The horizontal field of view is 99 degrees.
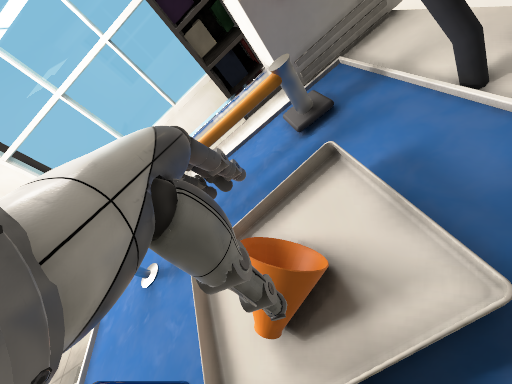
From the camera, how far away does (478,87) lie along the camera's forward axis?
300 millimetres

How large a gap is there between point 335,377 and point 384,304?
81 millimetres

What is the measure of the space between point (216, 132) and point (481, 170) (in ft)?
1.280

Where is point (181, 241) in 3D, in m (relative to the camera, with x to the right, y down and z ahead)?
(-0.029, 0.019, 0.084)

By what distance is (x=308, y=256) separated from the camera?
268 millimetres

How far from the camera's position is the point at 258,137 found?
56.0cm

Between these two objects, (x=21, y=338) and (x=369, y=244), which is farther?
(x=369, y=244)

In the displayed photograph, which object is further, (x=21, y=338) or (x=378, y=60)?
(x=378, y=60)

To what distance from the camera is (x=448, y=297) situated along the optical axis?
7.07 inches

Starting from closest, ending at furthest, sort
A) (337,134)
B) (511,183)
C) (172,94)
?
1. (511,183)
2. (337,134)
3. (172,94)

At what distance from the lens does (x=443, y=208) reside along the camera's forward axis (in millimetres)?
240

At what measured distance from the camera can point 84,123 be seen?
294.5cm

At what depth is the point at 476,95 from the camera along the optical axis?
0.277 metres

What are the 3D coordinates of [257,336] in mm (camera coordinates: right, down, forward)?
(2, 177, 270)

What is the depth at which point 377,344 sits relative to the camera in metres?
0.195

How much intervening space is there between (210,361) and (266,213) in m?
0.207

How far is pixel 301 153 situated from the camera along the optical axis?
0.429 meters

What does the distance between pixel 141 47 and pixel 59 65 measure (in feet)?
3.076

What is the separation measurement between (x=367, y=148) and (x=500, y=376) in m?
0.272

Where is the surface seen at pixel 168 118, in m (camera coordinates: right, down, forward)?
(-1.133, -0.952, 2.852)

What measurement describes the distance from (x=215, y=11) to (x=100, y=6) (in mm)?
1423

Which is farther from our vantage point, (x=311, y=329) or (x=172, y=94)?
(x=172, y=94)

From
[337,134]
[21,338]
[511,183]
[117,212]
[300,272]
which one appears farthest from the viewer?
[337,134]
